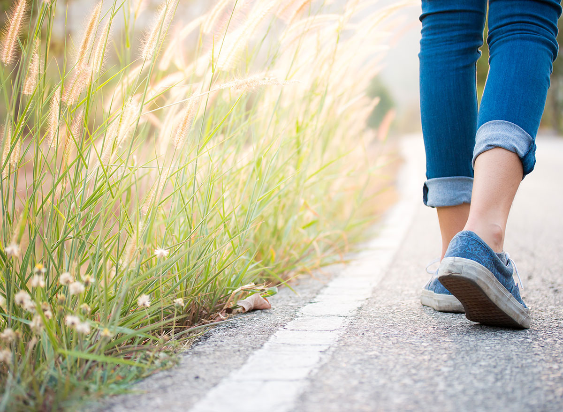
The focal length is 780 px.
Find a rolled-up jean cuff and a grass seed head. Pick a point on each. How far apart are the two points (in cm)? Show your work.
Rolled-up jean cuff: pixel (506, 142), depth ≈ 133.6 cm
Grass seed head: pixel (53, 117), depth ≈ 132.9 cm
Difference in the image plane ≈ 77.3 cm
Depth difference = 133.6 - 132.9 = 0.7 cm
Straight-line distance = √(difference in the image plane² + depth difference²) = √(77.3² + 0.7²) = 77.3 cm
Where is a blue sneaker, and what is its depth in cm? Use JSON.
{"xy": [483, 282], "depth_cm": 129.8}
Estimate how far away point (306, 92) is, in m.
1.930
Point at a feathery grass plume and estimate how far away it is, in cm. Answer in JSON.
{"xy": [72, 135], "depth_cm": 128.9}
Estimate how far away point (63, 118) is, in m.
1.348
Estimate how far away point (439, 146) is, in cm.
154.4
